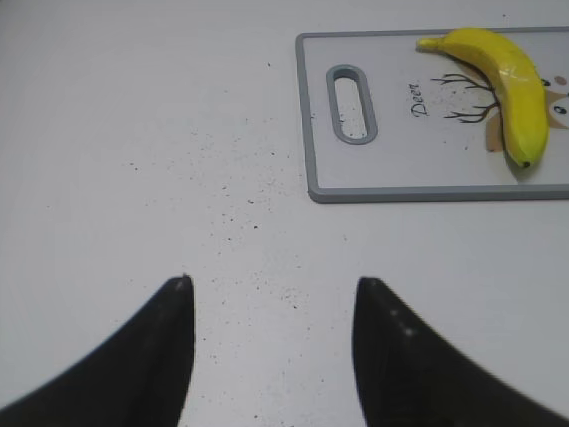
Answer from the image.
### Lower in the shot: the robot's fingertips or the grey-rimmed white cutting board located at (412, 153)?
The robot's fingertips.

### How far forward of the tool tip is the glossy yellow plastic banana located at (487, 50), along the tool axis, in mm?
About 389 mm.

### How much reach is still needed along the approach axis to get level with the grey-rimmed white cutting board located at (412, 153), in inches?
About 12.3 in.

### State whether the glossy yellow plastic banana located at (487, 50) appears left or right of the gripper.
Right.

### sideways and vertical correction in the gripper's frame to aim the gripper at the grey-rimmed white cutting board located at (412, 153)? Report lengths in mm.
Right: 125 mm, down: 54 mm.

